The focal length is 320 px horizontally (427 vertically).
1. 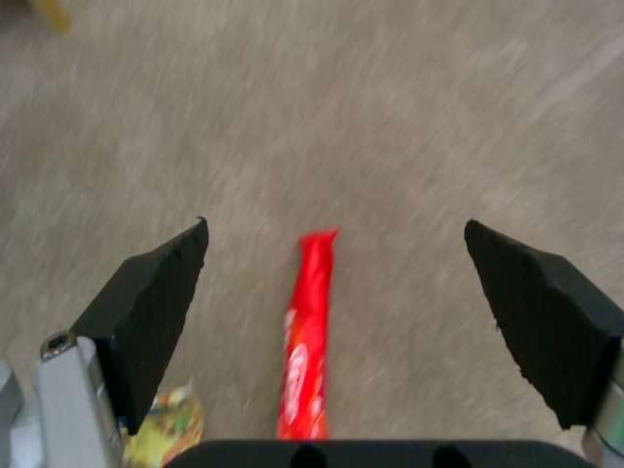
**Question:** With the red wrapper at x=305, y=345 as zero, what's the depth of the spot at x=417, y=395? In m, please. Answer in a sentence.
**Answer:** Depth-wise, the spot at x=417, y=395 exceeds the red wrapper at x=305, y=345 by 0.042 m.

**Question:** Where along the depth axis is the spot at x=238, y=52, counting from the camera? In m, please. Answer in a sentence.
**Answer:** From the viewpoint of this photo, the spot at x=238, y=52 is 0.457 m away.

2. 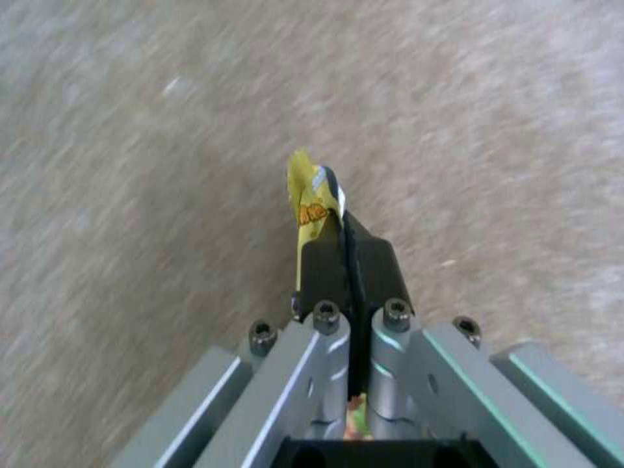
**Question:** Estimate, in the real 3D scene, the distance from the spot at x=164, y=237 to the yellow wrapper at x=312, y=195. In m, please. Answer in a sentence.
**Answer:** In the real scene, the spot at x=164, y=237 and the yellow wrapper at x=312, y=195 are separated by 0.075 m, point to point.

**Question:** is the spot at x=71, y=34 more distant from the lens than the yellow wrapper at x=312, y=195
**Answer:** yep

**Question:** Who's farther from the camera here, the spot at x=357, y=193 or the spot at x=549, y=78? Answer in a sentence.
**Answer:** Depth comparison of the spot at x=357, y=193 and the spot at x=549, y=78: the farther is the spot at x=549, y=78.

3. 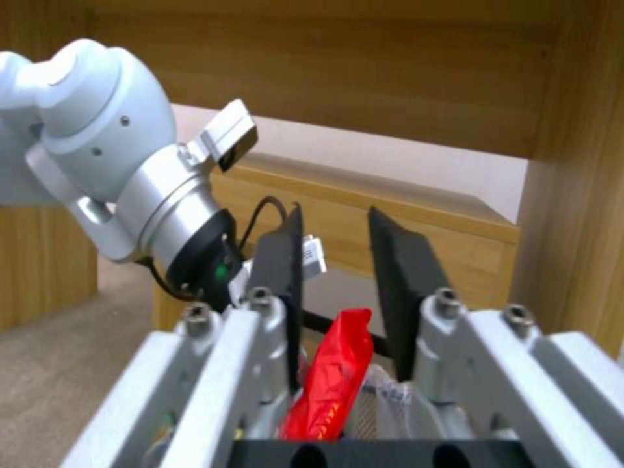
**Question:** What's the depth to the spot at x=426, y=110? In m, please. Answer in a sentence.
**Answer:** Measured from the camera, the spot at x=426, y=110 is 0.685 m away.

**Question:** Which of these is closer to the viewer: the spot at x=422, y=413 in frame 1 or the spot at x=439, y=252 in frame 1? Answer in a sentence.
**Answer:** Comparing the spot at x=422, y=413 in frame 1 with the spot at x=439, y=252 in frame 1, the nearer to the camera is the spot at x=422, y=413 in frame 1.

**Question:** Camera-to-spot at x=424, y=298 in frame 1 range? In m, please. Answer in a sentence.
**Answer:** The z-distance from the camera to the spot at x=424, y=298 in frame 1 is 0.340 m.

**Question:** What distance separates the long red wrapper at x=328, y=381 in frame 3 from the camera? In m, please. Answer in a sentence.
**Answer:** The depth of the long red wrapper at x=328, y=381 in frame 3 is 0.225 m.

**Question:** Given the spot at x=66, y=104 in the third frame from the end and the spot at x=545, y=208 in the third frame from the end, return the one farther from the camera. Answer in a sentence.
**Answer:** Between the spot at x=66, y=104 in the third frame from the end and the spot at x=545, y=208 in the third frame from the end, the object deeper in the scene is the spot at x=66, y=104 in the third frame from the end.

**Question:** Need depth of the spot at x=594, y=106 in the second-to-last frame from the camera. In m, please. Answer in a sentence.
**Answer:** The picture puts the spot at x=594, y=106 in the second-to-last frame at a depth of 0.201 m.

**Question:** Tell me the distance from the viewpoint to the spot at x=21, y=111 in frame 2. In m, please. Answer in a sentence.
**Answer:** The picture puts the spot at x=21, y=111 in frame 2 at a depth of 0.155 m.

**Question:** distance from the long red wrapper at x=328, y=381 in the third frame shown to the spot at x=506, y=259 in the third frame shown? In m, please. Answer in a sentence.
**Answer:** The vector from the long red wrapper at x=328, y=381 in the third frame shown to the spot at x=506, y=259 in the third frame shown has a length of 0.293 m.

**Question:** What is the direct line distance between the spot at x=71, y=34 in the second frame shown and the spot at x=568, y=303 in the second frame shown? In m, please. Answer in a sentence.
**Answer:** The Euclidean distance from the spot at x=71, y=34 in the second frame shown to the spot at x=568, y=303 in the second frame shown measures 0.291 m.

